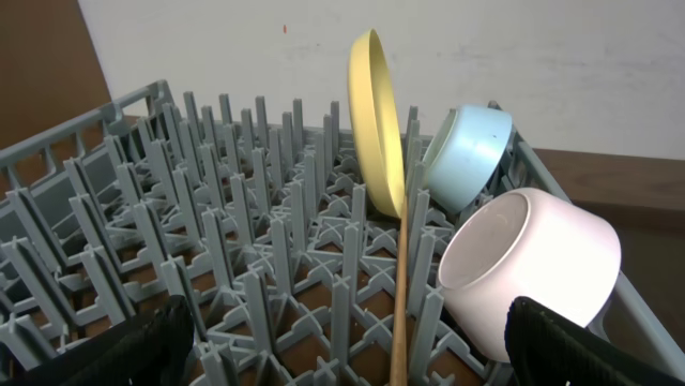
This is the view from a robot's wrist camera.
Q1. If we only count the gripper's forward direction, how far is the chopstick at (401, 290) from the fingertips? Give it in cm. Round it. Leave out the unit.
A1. 14

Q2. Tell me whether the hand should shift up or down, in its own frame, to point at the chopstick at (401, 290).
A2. down

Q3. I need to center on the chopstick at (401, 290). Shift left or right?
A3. right

